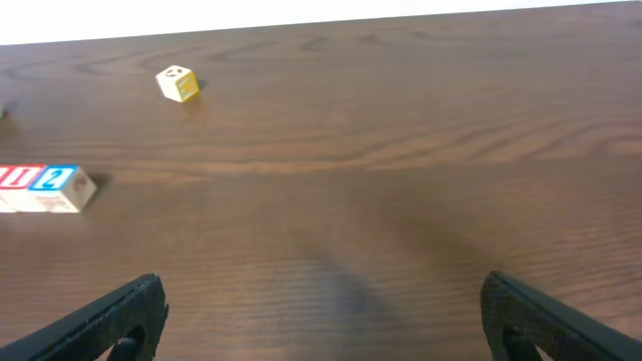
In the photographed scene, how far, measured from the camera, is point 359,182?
0.290 m

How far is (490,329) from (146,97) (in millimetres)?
435

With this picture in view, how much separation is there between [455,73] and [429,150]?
0.501 ft

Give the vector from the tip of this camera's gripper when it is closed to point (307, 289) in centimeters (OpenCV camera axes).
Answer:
(-0.7, 4.2, 13.1)

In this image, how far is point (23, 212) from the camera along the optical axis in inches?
11.28

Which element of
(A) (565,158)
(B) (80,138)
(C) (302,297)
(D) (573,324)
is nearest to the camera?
(D) (573,324)

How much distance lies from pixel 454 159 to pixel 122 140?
342mm

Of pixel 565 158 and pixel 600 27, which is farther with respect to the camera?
pixel 600 27

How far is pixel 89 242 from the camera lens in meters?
0.261

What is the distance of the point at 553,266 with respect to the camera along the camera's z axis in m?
0.226

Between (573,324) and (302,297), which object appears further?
(302,297)

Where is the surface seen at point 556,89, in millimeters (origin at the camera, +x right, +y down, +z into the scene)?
(273, -103, 370)

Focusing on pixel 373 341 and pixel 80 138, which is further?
pixel 80 138

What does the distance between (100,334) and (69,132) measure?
0.386 meters

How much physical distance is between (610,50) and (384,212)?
0.413 meters

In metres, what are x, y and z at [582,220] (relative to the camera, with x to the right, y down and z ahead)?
(0.206, 0.032, 0.250)

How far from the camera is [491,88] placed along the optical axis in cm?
37.9

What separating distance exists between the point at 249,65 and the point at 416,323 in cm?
38.0

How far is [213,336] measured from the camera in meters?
0.207

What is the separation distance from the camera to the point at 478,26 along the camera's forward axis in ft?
1.623

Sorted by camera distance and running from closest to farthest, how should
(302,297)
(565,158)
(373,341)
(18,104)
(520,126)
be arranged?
(373,341) < (302,297) < (565,158) < (520,126) < (18,104)

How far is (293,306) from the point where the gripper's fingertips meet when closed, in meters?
0.134

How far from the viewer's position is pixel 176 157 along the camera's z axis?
12.81 inches

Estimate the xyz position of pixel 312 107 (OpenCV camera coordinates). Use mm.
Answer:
(-6, -81, 371)

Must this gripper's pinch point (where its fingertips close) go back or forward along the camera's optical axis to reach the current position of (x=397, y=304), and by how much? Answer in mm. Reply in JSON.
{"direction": "forward", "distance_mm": 120}

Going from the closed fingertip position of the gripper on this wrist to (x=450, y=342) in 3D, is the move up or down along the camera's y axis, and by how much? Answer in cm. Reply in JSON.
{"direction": "down", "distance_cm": 6.5}

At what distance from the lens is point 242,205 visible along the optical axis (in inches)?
10.98
